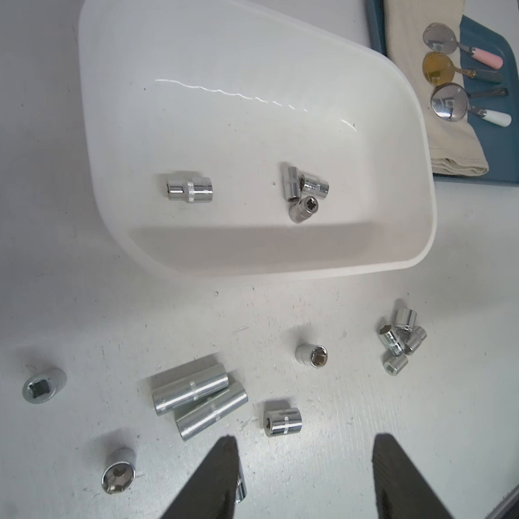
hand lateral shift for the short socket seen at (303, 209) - Right by 0.017 m.
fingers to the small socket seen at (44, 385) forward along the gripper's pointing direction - 0.052 m.
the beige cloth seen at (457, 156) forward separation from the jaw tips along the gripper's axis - 0.304 m.
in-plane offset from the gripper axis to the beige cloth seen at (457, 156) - Right by 0.205 m, up by 0.043 m.
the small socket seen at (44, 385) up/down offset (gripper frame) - Down by 0.035 m.
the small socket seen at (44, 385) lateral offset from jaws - Left by 0.129 m.
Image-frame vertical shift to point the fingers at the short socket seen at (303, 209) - Up.
